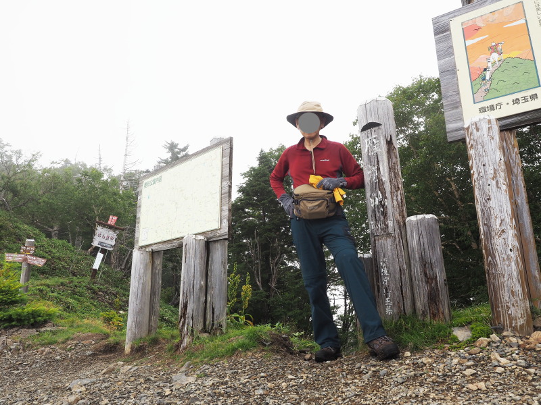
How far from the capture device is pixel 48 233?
2950 cm

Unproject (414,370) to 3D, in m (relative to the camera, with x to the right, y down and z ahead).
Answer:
(0.98, 1.15, 2.64)

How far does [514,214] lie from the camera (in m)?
3.26

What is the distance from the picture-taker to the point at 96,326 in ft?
30.1

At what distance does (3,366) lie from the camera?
6047mm

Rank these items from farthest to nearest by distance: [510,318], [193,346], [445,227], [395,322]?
1. [445,227]
2. [193,346]
3. [395,322]
4. [510,318]

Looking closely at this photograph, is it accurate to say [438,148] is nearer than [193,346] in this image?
No

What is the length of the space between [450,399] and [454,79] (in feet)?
9.23

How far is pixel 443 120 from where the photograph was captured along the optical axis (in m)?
13.7

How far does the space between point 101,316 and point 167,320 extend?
4794mm

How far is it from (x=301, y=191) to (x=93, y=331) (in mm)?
6657

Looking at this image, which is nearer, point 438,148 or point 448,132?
point 448,132

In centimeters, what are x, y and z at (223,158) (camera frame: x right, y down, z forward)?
(-64, -59, 527)

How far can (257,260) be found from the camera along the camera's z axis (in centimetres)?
1944

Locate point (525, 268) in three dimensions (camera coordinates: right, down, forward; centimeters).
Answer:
(207, 53, 314)

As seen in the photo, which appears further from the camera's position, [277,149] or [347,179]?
[277,149]

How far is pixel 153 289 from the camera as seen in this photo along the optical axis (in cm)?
608

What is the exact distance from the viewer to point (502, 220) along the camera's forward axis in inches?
117

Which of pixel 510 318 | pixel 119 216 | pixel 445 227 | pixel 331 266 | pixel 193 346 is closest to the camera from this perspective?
pixel 510 318

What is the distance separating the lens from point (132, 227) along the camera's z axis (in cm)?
2842

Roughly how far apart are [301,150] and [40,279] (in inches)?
619

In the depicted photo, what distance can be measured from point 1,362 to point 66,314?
4800 millimetres

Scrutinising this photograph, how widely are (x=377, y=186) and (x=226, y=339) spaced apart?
242 cm
